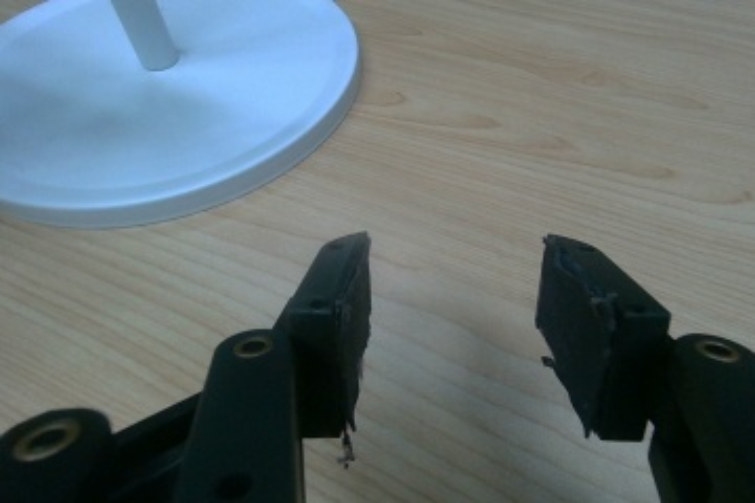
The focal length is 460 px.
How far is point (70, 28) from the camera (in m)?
0.26
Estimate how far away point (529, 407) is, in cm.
14.6
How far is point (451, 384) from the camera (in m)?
0.15
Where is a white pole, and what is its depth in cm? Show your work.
Pixel: (156, 47)
Edges: (128, 39), (163, 23)
Size in pixels = sqrt((163 - 128)^2 + (39 - 23)^2) = 38 px
True size ≈ 1.9 cm
Distance = focal length * true size / size in pixels = 460 * 1.9 / 38 = 23.0 cm
